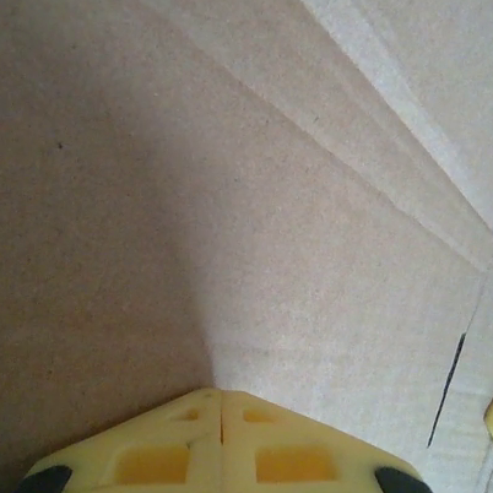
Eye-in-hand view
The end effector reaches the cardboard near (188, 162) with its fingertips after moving 1 cm to the left, 5 cm up and 1 cm forward.
